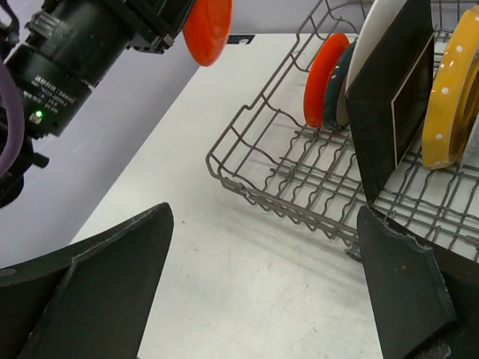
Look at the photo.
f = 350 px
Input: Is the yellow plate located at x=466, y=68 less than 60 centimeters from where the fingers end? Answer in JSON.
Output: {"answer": true}
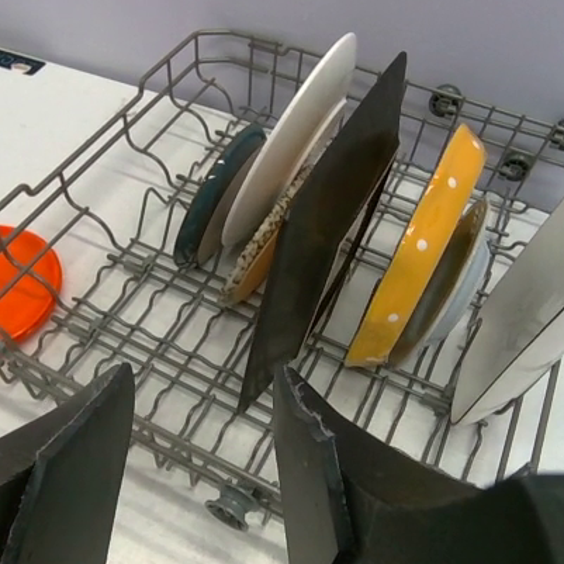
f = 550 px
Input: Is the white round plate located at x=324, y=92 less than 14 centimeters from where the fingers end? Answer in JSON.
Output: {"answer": false}
